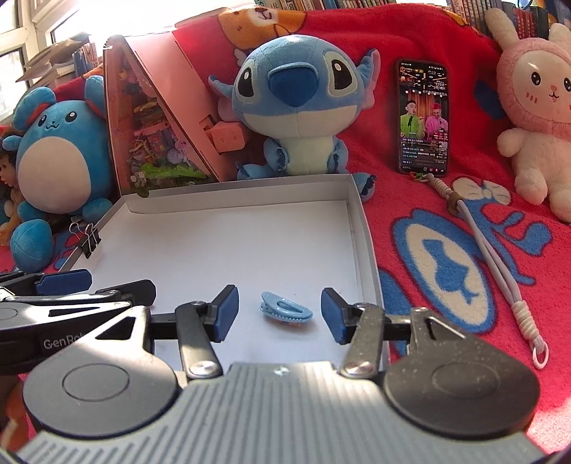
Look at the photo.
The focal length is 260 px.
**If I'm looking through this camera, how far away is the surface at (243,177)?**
0.288 m

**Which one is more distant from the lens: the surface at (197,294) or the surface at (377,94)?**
the surface at (377,94)

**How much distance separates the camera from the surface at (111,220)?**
0.290 m

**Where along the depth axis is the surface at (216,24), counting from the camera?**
0.289 m

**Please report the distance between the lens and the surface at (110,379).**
0.044 m

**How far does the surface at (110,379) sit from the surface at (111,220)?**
0.307 m

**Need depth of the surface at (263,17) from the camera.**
0.279 m

